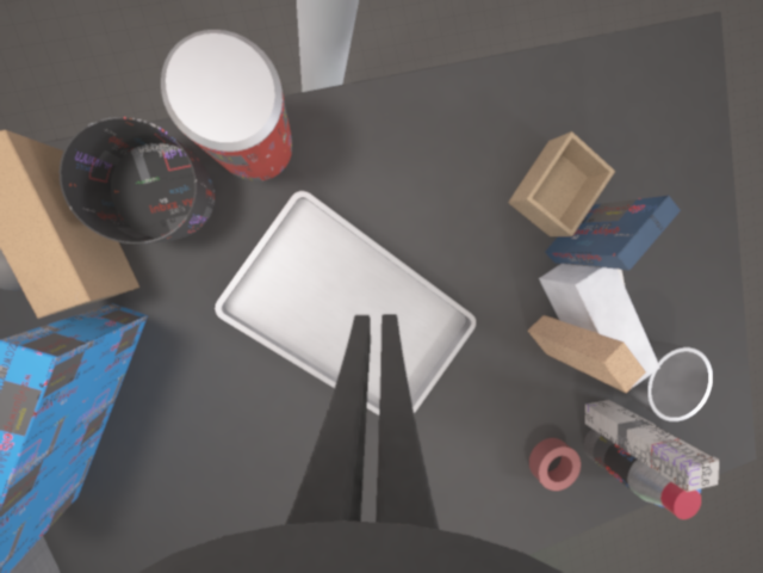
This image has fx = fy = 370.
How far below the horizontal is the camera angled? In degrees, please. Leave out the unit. 77
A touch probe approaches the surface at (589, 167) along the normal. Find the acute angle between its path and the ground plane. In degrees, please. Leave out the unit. 0
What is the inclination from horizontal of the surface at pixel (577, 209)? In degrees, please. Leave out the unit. 89
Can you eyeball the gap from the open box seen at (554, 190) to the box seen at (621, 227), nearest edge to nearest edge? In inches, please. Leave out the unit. 0.3
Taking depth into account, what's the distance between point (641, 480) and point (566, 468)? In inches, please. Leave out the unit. 3.0
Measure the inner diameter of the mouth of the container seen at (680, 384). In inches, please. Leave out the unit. 2.9
